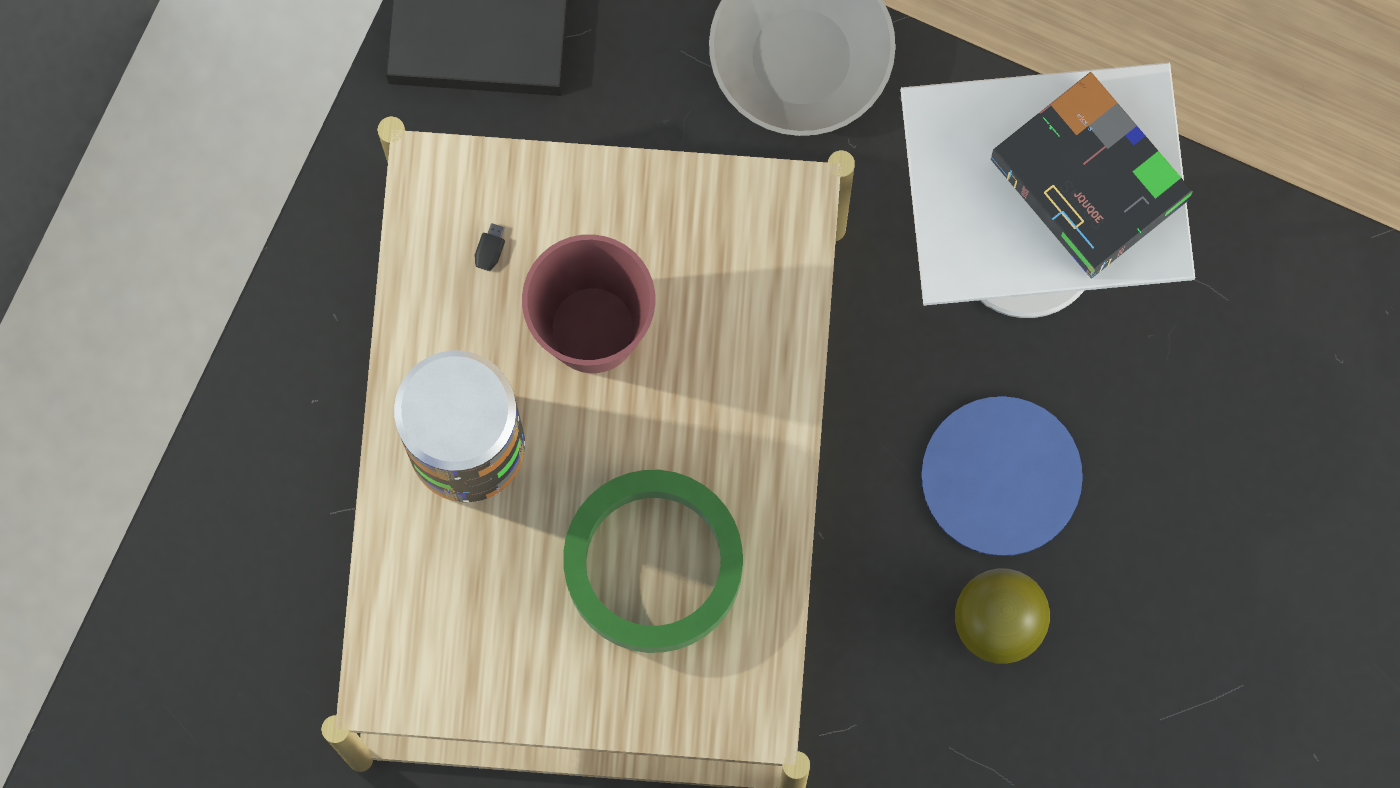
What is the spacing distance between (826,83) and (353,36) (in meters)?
1.033

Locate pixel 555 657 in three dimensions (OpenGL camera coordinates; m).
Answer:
(-0.081, -0.148, -2.481)

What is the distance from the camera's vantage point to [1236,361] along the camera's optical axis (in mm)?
2689

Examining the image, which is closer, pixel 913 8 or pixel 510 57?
pixel 510 57

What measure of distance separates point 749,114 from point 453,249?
0.251 metres

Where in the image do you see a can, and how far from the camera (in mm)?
(460, 426), 2380 mm

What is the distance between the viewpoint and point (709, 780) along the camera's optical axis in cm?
263.2

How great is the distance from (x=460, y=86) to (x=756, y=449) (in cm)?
35.5

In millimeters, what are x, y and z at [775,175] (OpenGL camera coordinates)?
(43, 125, -2529)

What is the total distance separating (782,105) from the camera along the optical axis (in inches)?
106.75

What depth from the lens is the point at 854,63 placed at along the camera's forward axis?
2716 millimetres

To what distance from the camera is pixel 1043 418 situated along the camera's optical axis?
2679mm

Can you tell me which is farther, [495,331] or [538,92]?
[538,92]

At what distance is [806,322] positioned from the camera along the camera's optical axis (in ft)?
8.248

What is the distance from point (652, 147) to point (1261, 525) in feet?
1.437

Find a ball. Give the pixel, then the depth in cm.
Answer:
[1002,616], 260.5 cm

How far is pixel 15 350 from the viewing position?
362.9cm

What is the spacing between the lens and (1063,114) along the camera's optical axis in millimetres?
2504
